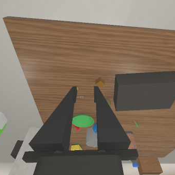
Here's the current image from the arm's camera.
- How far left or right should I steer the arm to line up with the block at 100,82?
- Probably 40 millimeters to the right.
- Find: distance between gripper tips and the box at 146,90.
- 311 millimeters, roughly.
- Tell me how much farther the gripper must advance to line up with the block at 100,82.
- Looks like 206 millimeters.
